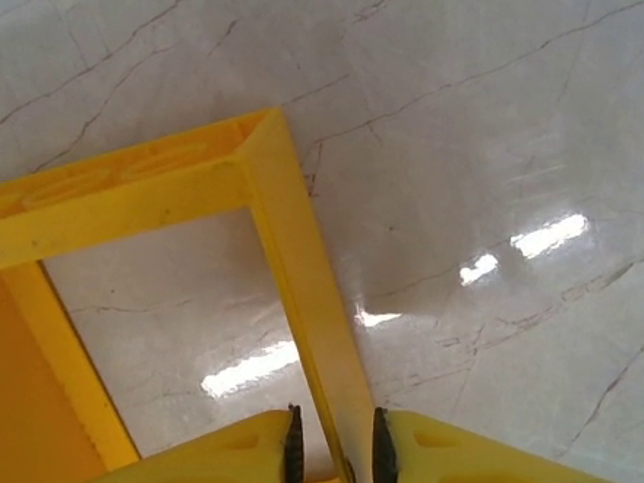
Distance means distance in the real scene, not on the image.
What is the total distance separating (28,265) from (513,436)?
103 millimetres

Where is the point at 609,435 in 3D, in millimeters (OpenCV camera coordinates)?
(61, 41, 122)

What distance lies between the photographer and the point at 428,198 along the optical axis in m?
0.102

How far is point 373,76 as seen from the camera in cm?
9.4

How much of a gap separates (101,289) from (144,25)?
0.050 m

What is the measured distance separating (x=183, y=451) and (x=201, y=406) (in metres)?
0.048

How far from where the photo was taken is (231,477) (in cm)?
7.0

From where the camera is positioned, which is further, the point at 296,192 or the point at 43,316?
the point at 43,316

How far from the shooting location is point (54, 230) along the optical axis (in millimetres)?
70

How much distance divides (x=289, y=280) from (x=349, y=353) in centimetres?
3.8

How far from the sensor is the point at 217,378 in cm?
12.0

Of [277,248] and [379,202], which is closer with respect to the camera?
[277,248]

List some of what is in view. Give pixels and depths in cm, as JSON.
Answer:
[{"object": "counter", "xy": [526, 46], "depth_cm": 9.1}]

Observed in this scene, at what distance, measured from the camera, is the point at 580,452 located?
0.124 m

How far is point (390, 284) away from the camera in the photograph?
10.9 centimetres

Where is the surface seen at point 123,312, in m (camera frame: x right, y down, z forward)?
(-0.039, 0.014, 0.114)

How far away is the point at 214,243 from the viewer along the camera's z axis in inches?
4.22

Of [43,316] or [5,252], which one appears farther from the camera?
[43,316]
